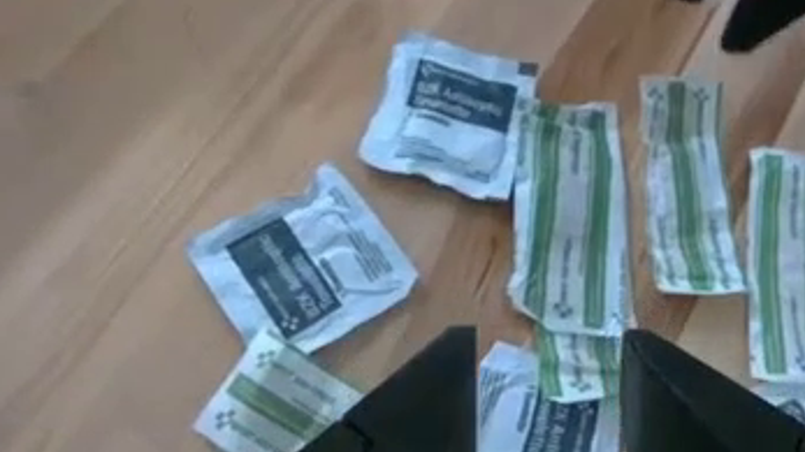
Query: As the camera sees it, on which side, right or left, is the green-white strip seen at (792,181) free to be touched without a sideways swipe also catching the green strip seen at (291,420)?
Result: right
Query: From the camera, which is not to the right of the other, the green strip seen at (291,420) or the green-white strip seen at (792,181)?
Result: the green strip
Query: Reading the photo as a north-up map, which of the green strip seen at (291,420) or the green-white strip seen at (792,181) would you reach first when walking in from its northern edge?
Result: the green-white strip
